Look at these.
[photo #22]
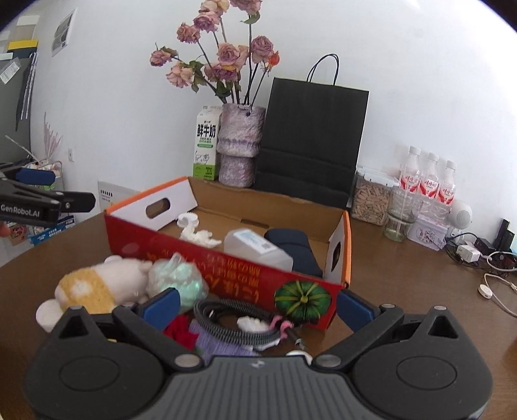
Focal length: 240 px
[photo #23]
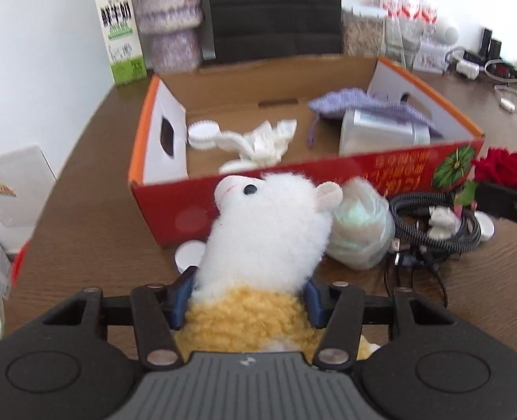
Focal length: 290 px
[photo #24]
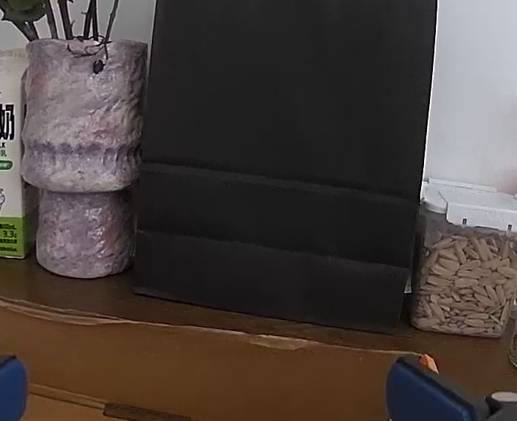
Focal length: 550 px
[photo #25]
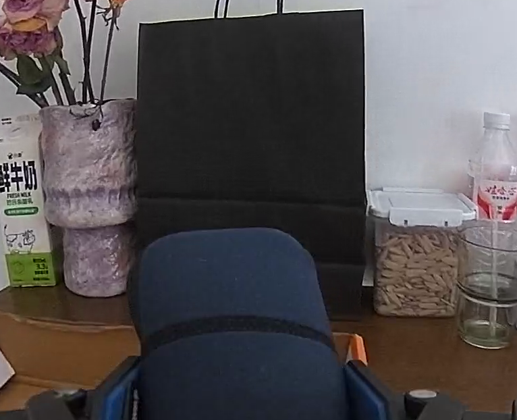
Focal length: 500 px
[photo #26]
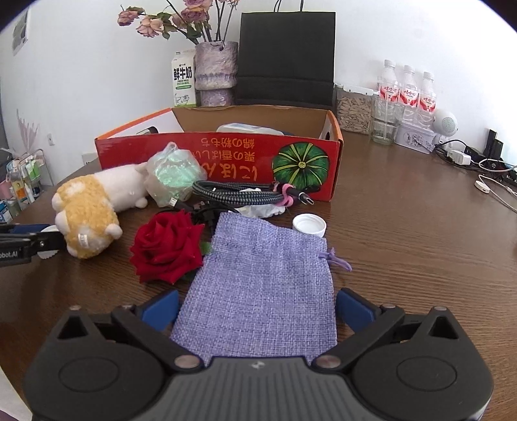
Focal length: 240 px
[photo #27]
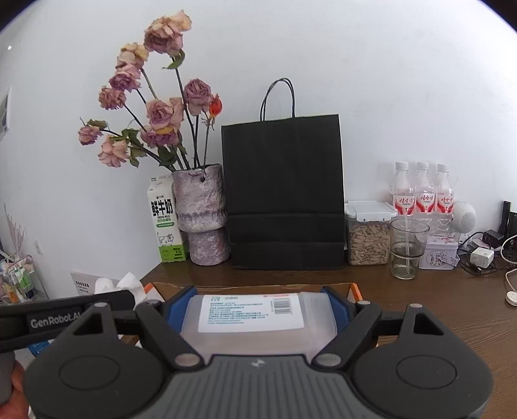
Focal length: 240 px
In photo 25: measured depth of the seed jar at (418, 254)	50.7 cm.
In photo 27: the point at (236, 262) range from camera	55.5 cm.
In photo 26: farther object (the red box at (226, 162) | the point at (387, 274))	The red box at (226, 162).
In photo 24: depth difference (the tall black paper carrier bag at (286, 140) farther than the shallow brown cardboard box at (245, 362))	16.0 cm.
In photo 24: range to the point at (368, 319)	48.5 cm.
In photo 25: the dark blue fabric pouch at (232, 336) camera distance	12.0 cm.
